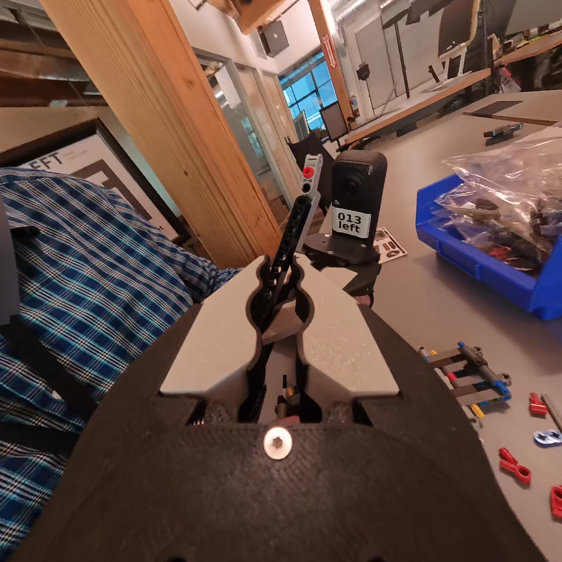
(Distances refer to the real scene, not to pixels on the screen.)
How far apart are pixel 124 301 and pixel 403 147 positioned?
1.323m

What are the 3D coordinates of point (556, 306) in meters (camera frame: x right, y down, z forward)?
(0.249, 0.023, 0.213)

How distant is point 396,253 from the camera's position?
0.431 m

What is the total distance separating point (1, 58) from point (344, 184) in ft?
11.741

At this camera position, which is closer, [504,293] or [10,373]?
[10,373]

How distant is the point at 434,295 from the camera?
1.029ft

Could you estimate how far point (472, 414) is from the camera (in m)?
0.190

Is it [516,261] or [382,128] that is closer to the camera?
[516,261]

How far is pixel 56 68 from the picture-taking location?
2.390m

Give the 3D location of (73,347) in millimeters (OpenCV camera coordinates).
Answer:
(-187, 60, 212)

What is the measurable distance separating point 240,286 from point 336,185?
16.1 cm

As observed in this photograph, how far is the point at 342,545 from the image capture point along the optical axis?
0.123 feet

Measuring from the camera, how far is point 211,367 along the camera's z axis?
2.72 inches

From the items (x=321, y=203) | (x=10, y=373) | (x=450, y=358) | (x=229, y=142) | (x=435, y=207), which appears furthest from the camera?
(x=321, y=203)

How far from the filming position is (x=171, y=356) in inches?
2.85

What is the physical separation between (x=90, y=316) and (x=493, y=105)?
158.3 cm

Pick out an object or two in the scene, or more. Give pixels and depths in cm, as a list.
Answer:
- wooden post [152,121]: 52.4 cm

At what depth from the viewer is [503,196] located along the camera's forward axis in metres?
0.263
